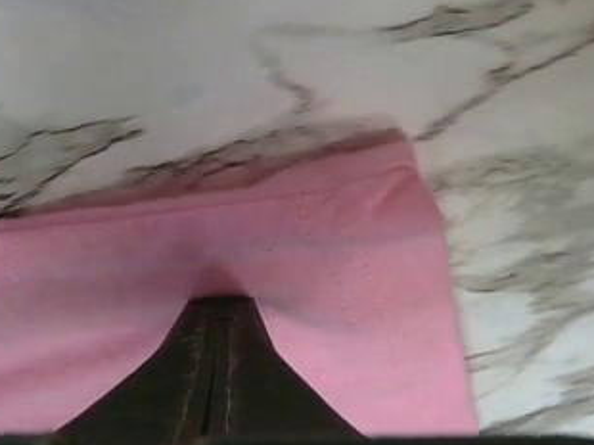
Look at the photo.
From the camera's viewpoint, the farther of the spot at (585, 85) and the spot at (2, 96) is the spot at (585, 85).
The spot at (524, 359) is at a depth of 20.1 cm.
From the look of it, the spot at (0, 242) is 12.1 cm from the camera.
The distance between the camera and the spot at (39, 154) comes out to 11.2 cm.
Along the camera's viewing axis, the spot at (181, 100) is 11.0 cm out.
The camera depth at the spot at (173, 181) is 12.2 cm.
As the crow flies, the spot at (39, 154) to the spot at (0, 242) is 1.9 cm.
